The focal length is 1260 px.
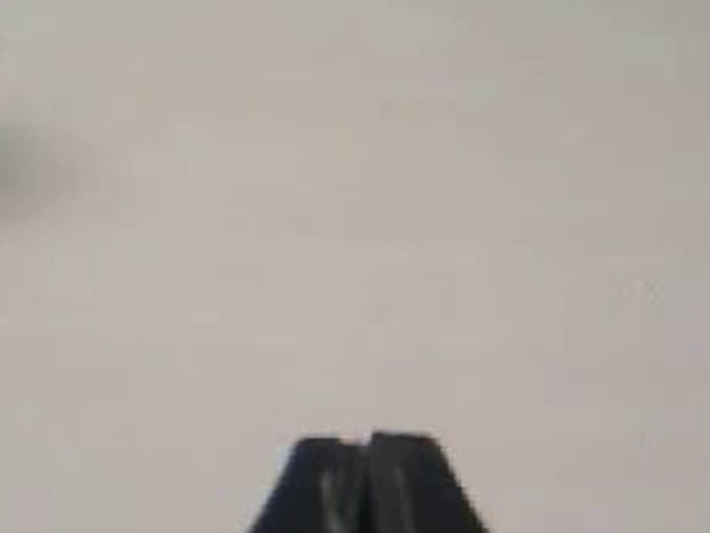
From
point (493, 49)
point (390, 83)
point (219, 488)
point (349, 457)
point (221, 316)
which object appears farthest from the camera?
point (493, 49)

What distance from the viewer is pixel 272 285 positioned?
0.41m

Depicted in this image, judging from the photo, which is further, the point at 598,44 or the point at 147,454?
the point at 598,44

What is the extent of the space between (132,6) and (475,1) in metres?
0.16

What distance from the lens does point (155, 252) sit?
1.368 ft

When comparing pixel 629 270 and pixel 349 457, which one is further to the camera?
pixel 629 270

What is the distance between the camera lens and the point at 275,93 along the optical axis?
0.51 metres

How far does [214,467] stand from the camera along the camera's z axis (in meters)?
0.35

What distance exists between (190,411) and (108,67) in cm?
19.5

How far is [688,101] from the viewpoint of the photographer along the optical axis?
21.17 inches

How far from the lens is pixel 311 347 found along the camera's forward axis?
389 millimetres

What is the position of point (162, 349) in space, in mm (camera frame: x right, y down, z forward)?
(-57, 25, 381)

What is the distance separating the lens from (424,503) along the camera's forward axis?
102 millimetres

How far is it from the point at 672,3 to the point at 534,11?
0.07 m

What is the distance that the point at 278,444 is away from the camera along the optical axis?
1.170ft

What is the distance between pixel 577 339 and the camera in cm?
40.6

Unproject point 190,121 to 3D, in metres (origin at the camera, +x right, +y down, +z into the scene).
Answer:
(-0.063, -0.055, 0.481)

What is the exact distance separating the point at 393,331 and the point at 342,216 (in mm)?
61

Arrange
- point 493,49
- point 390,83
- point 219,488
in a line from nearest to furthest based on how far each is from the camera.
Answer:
point 219,488 < point 390,83 < point 493,49

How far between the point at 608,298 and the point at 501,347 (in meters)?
0.05

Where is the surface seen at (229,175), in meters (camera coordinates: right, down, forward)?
(-0.045, -0.033, 0.455)

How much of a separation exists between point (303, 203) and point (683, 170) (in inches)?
6.09
